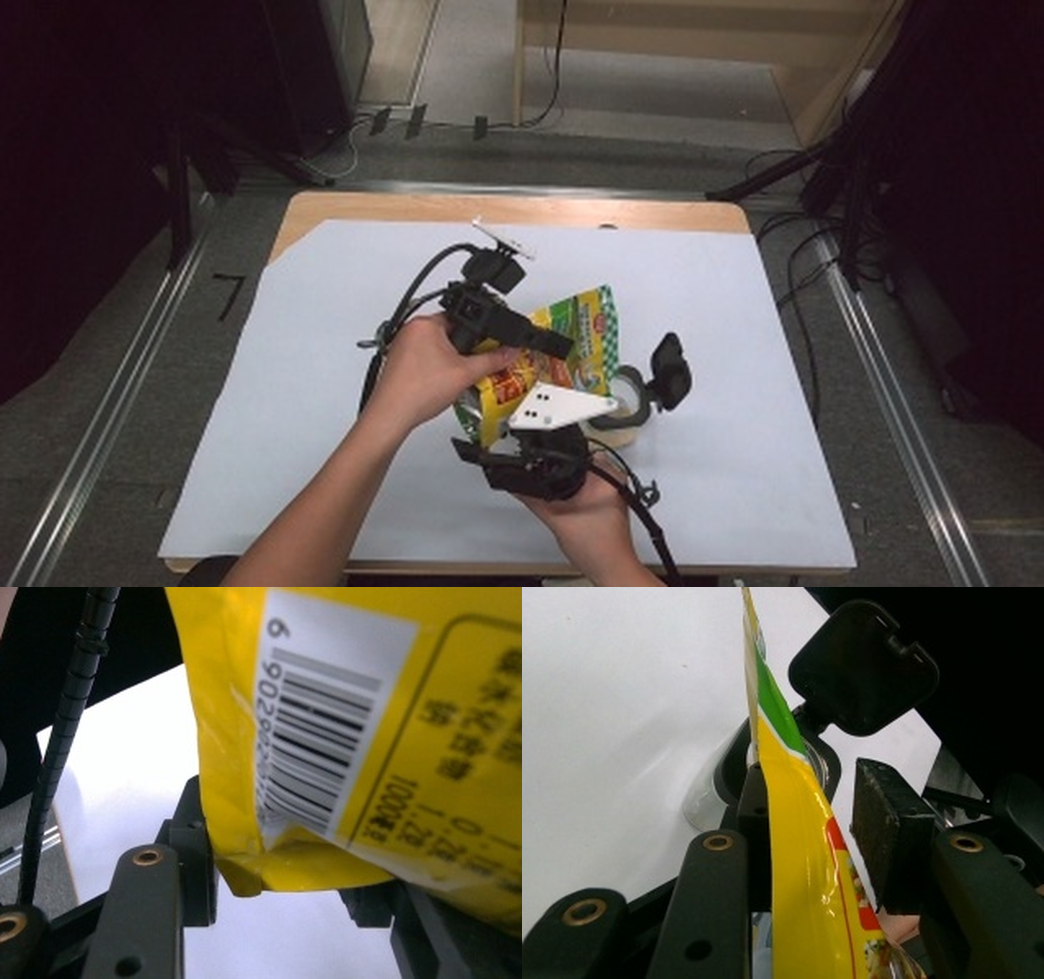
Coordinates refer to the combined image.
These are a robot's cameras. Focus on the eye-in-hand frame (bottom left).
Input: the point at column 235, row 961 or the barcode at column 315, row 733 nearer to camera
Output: Looks like the barcode at column 315, row 733.
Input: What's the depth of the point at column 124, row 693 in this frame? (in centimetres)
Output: Approximately 38.9 cm.
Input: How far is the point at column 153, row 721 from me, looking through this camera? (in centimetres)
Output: Looks like 34.2 cm.
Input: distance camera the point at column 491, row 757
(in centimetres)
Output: The point at column 491, row 757 sits about 4.3 cm away.
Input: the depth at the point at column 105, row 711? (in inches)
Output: About 14.6 in.
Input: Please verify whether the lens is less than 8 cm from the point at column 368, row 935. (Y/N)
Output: N
